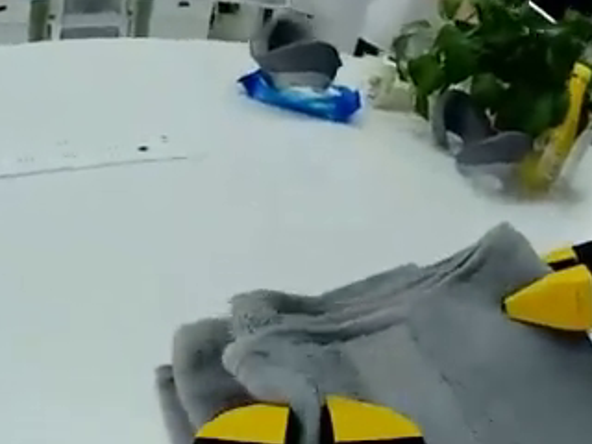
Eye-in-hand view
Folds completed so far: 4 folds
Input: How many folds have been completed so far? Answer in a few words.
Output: 4 folds
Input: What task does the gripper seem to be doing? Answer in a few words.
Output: Folding a grey cloth
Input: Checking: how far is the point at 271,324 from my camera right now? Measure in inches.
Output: Its depth is about 5.5 inches.
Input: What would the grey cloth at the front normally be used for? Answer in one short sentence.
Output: It is normally used for drying or wiping things.
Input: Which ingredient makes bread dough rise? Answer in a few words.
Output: Yeast
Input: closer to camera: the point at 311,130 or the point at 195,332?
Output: Closer: the point at 195,332
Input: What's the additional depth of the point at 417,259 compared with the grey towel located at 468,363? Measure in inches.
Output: Depth difference is 6.5 inches.
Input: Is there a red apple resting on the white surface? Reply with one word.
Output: No
